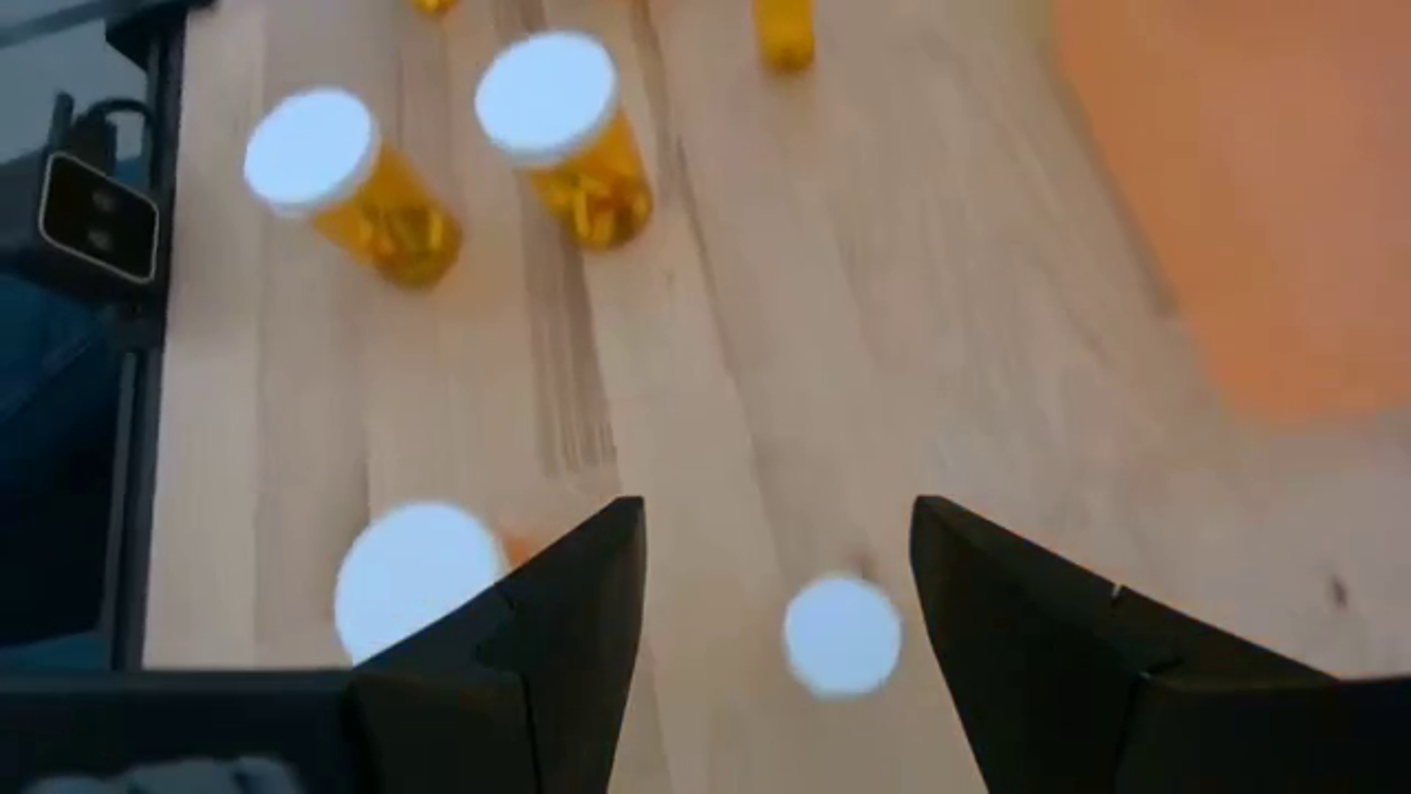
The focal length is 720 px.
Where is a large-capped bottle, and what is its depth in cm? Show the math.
Location: (419, 578)
Opposite edges: (336, 611), (482, 523)
Apparent span = sqrt((482 - 336)^2 + (611 - 523)^2) = 170 px
Actual span ≈ 4.3 cm
Depth = focal length * actual span / apparent span = 720 * 4.3 / 170 = 18.2 cm
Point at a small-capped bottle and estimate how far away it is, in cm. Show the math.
Location: (841, 636)
Opposite edges: (842, 574), (842, 698)
Apparent span = 698 - 574 = 124 px
Actual span ≈ 2.8 cm
Depth = focal length * actual span / apparent span = 720 * 2.8 / 124 = 16.3 cm
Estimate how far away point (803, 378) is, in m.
0.247
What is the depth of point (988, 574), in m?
0.082
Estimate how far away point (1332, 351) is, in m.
0.220
